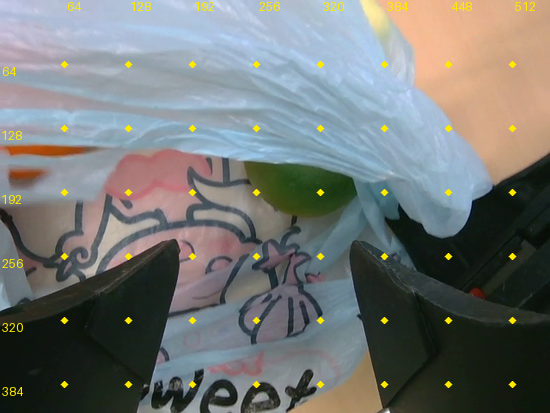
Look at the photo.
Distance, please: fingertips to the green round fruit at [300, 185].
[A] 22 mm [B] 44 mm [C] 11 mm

B

